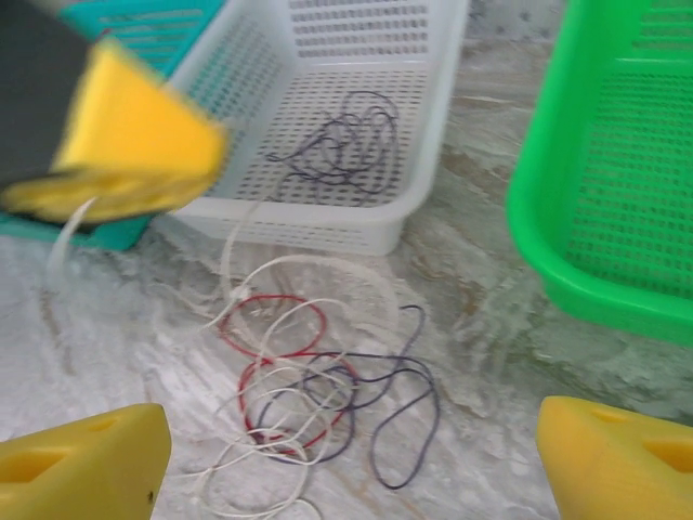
Question: From fingertips to the green basket near (600, 203), what's the distance?
(1) 67 cm
(2) 34 cm
Answer: (2)

Question: you're the gripper. is the marble near (94, 351) less than 75 cm from your fingertips?
(1) Yes
(2) No
Answer: (1)

